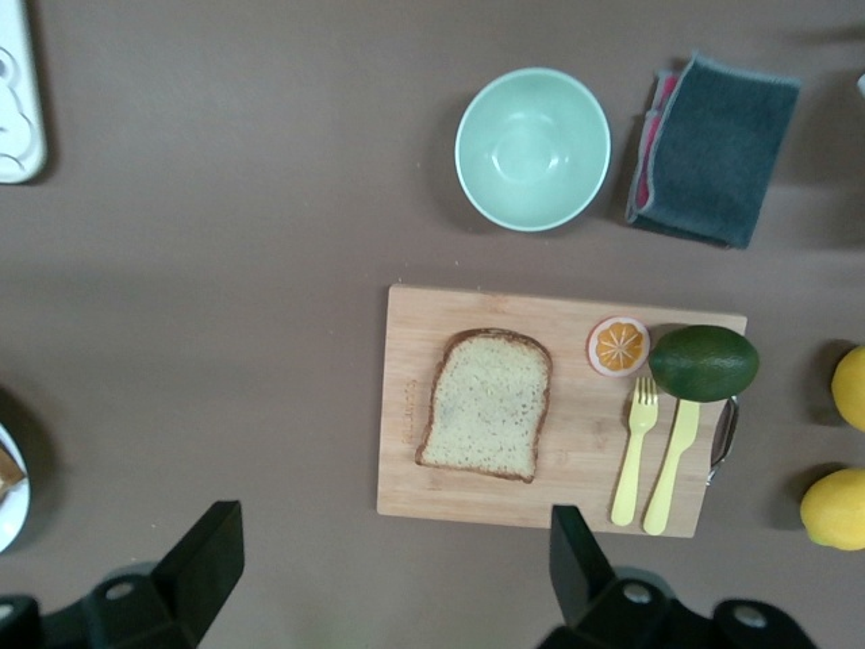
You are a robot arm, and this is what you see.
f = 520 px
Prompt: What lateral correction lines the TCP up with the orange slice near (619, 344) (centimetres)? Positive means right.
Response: 18.2

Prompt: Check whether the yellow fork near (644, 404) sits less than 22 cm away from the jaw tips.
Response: No.

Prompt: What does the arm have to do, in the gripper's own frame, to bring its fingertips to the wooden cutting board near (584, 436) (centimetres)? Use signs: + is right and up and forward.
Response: 15.8, -8.6, 33.5

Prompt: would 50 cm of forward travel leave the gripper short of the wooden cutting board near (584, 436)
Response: No.

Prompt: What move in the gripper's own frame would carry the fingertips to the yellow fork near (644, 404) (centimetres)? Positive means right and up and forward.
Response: 20.8, -5.0, 31.7

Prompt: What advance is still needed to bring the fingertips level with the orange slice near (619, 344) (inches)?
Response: 12.4

